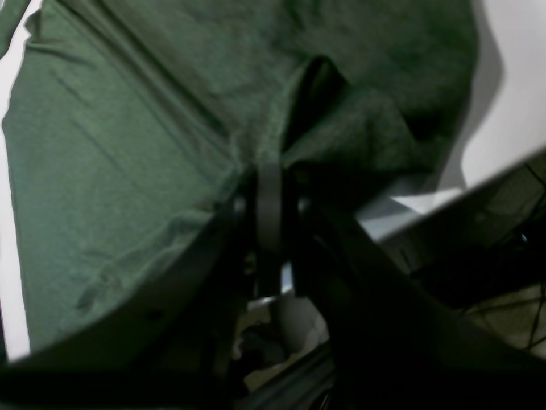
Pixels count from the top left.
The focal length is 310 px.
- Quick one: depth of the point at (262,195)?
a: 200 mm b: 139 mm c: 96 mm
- c: 96 mm
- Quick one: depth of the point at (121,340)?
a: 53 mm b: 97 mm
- a: 53 mm
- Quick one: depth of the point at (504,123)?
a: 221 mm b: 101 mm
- b: 101 mm
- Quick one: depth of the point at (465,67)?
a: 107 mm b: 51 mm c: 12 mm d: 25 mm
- a: 107 mm
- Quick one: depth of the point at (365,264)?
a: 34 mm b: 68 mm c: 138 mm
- b: 68 mm
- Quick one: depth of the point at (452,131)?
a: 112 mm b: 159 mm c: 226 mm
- a: 112 mm
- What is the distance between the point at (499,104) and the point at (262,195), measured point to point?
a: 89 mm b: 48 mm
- a: 89 mm
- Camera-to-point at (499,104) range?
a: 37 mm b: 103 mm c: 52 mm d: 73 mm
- b: 103 mm
